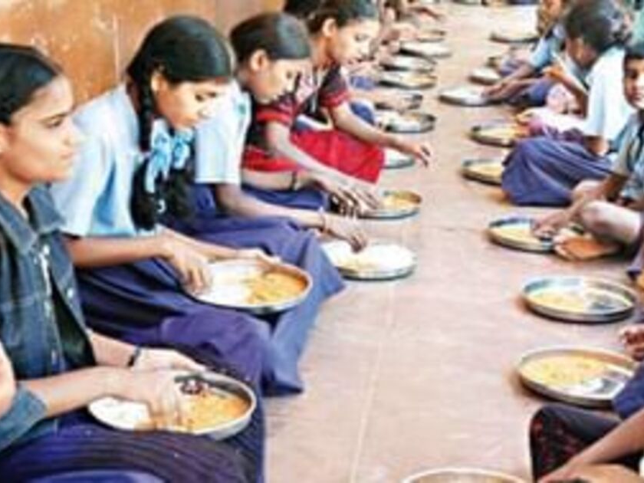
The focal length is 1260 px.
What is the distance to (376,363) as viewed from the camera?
358cm

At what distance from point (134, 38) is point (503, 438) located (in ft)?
6.81

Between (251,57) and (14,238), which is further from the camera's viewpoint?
(251,57)

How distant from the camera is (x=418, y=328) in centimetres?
386

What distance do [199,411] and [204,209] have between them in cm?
129

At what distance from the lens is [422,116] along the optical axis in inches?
250

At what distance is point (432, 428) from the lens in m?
3.21

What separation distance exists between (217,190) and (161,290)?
655 millimetres

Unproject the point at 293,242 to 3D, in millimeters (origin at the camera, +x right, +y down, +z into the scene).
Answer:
(-86, 3, 3747)

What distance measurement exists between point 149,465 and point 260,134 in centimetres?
218

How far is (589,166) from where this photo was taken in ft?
16.6

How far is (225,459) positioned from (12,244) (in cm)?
56

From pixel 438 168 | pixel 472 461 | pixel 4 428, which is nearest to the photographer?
pixel 4 428

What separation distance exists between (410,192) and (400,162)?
2.03 ft

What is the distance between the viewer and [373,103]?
653 centimetres

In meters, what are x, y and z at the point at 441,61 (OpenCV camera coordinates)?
(0.78, -1.18, 8.27)

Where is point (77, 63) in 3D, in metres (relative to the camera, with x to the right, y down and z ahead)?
(-0.76, -0.55, 3.90)

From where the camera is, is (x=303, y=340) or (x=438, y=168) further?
(x=438, y=168)

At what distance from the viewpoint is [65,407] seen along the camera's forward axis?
2.35 m

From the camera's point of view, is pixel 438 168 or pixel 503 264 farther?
pixel 438 168

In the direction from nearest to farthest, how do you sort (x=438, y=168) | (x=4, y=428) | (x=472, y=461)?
(x=4, y=428)
(x=472, y=461)
(x=438, y=168)

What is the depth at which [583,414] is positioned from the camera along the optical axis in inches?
105

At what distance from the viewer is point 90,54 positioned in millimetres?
4015
